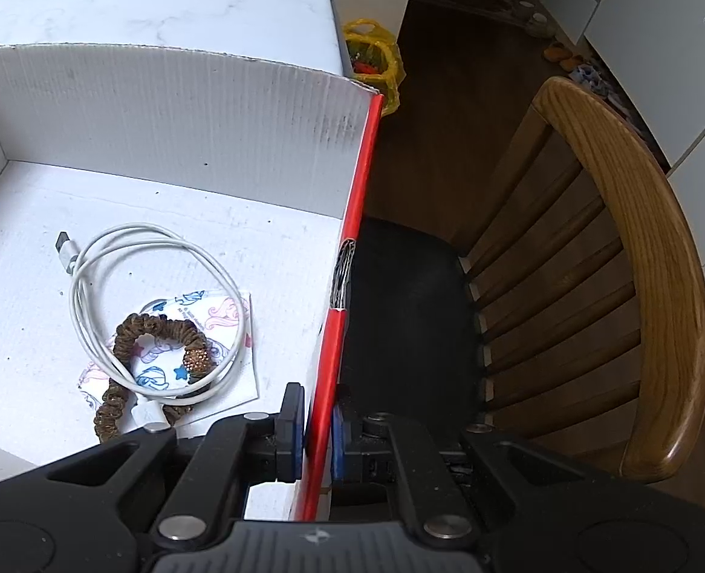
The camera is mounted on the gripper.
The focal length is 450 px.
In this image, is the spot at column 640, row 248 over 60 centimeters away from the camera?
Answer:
no
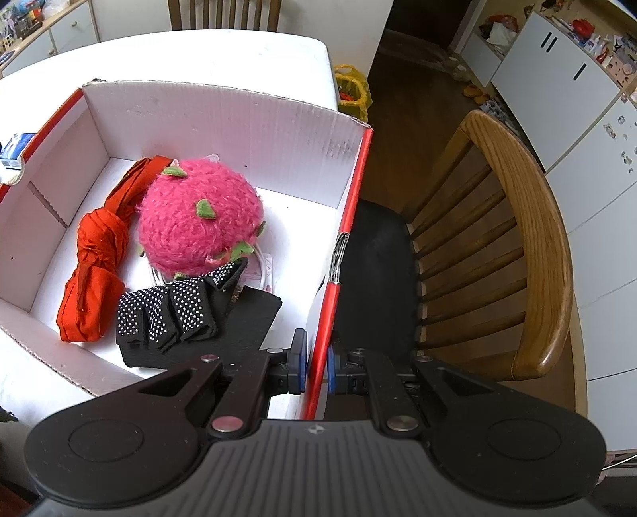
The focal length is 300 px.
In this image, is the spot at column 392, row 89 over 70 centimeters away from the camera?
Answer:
yes
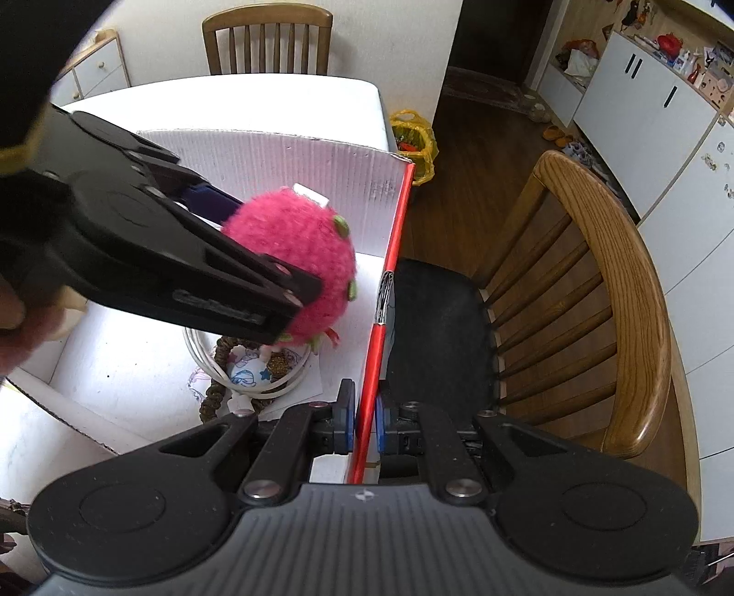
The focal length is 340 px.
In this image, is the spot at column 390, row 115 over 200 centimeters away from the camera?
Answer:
no
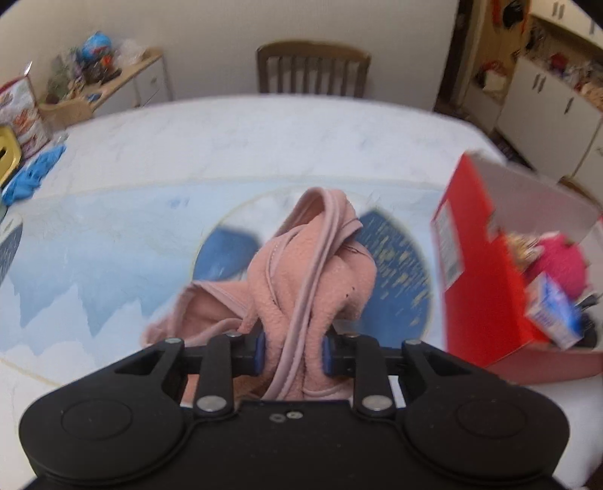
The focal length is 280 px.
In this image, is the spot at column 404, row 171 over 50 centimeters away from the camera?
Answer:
no
